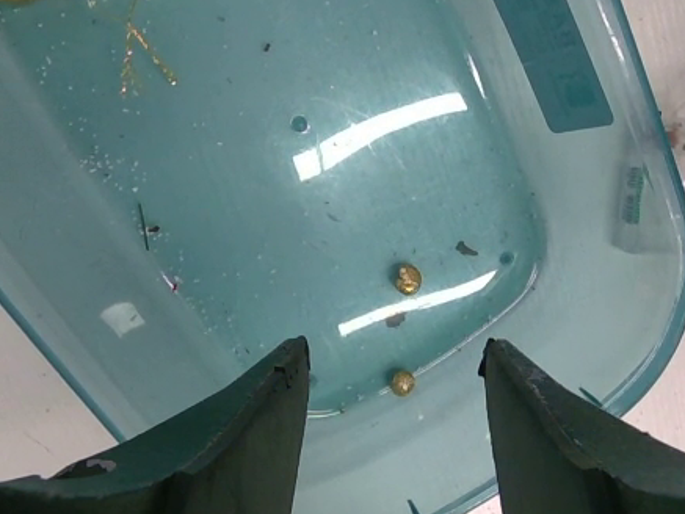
Point (x=676, y=373) sits 37.8 centimetres from the camera.
The distance from the camera to point (x=328, y=8) is 29.6 centimetres.
Point (x=419, y=304) and point (x=124, y=49) differ in depth, and the closer of them is point (x=124, y=49).
Of point (x=555, y=450) and point (x=306, y=386), the more remote from the camera is point (x=306, y=386).
